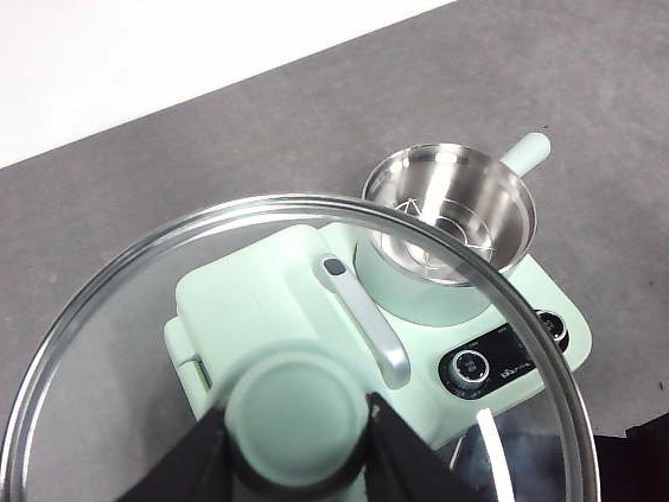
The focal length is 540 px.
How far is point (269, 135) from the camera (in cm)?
73.4
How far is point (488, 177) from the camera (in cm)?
52.1
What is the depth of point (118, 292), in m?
0.165
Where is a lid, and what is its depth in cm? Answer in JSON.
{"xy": [240, 307], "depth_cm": 50.8}
